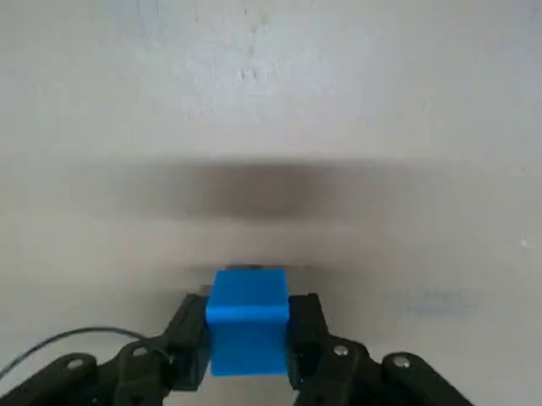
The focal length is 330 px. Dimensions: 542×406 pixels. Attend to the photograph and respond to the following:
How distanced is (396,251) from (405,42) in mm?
103

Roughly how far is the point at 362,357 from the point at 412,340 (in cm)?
10.6

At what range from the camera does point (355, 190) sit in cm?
16.6

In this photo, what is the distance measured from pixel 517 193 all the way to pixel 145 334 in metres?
0.215

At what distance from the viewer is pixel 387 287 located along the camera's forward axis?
7.07 inches

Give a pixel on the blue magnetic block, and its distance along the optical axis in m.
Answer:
(247, 331), 0.123 m

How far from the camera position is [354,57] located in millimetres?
151

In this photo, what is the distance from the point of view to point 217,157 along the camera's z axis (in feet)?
0.532

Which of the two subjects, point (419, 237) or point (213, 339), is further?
point (419, 237)

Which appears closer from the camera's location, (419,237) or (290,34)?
(290,34)

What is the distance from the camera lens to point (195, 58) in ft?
0.496

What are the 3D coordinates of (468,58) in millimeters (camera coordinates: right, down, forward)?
(91, -69, 152)

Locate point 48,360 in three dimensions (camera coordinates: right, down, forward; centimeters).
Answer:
(-13.2, 9.1, 19.1)

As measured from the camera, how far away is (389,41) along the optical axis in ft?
0.491

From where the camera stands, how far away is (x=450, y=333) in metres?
0.187

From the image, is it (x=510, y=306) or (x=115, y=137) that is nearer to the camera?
(x=115, y=137)

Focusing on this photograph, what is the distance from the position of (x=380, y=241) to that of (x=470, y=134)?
0.226 ft

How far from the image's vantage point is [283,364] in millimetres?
129
